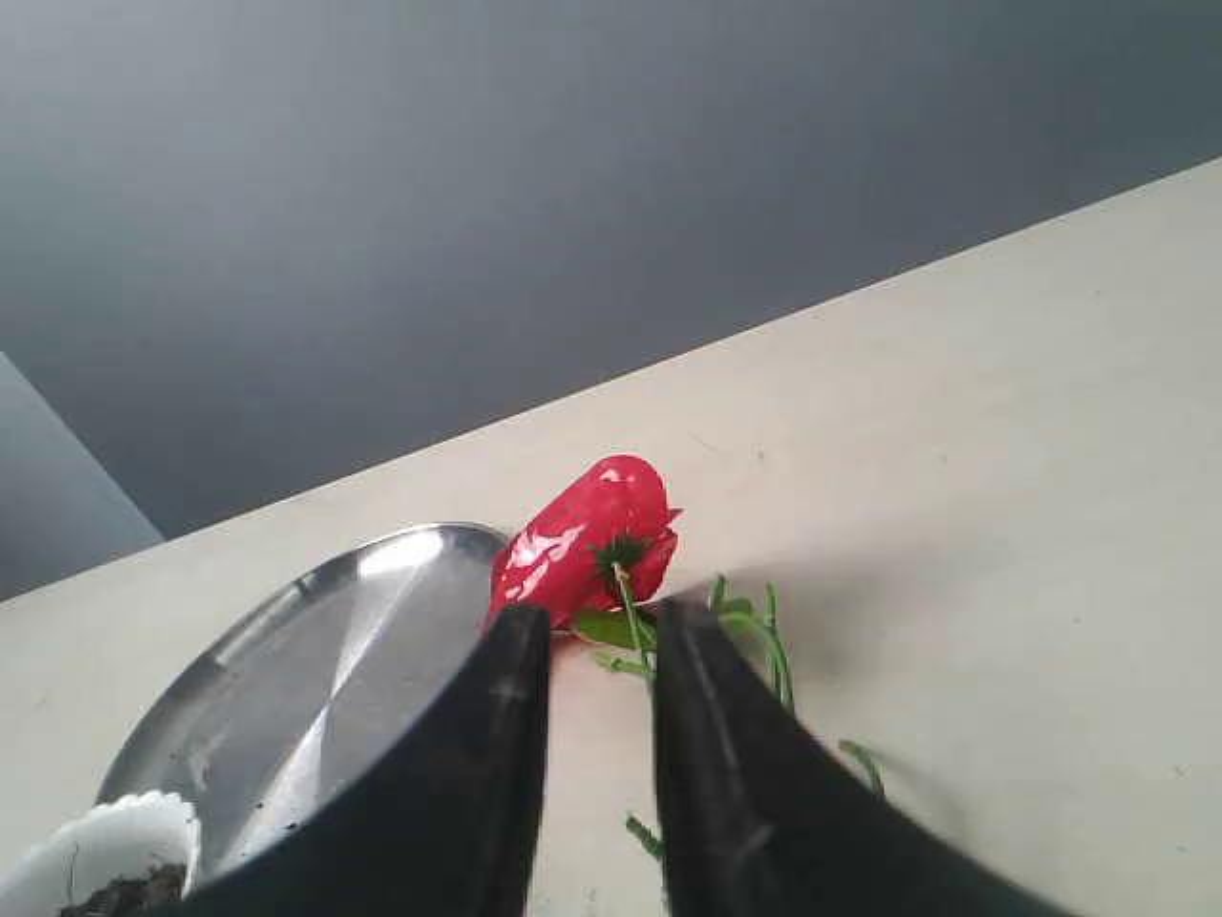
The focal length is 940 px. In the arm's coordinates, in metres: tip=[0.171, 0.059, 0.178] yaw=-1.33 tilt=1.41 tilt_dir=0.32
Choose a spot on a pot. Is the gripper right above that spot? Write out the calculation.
Pot: pixel (96, 849)
Where the gripper would land: below the picture
Gap right in the picture ≈ -0.280 m
Gap up in the picture ≈ 0.145 m
Picture right, in the arm's axes = (cos(yaw), sin(yaw)) = (cos(-1.33), sin(-1.33)) = (0.238, -0.971)
Picture up, in the arm's axes = (-sin(yaw), cos(yaw)) = (0.971, 0.238)
Move = gap right × picture right + gap up × picture up = -0.280 × (0.238, -0.971) + 0.145 × (0.971, 0.238) = (0.074, 0.306) m
Target = tip + move = (0.171, 0.059) + (0.074, 0.306) = (0.245, 0.365) m
Distance to move = √(0.074² + 0.306²) = 0.315 m
Lined up (within 0.02 m)? 0.315 ≥ 0.02, so no
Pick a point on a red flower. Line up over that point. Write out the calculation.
Red flower: pixel (583, 537)
Where the gripper would land: below the picture
Gap right in the picture ≈ -0.072 m
Gap up in the picture ≈ 0.220 m
Picture right, in the arm's axes = (cos(yaw), sin(yaw)) = (cos(-1.33), sin(-1.33)) = (0.238, -0.971)
Picture up, in the arm's axes = (-sin(yaw), cos(yaw)) = (0.971, 0.238)
Move = gap right × picture right + gap up × picture up = -0.072 × (0.238, -0.971) + 0.220 × (0.971, 0.238) = (0.196, 0.122) m
Target = tip + move = (0.171, 0.059) + (0.196, 0.122) = (0.367, 0.181) m
Distance to move = √(0.196² + 0.122²) = 0.231 m
Already lined up (within 0.02 m)? 0.231 ≥ 0.02, so no
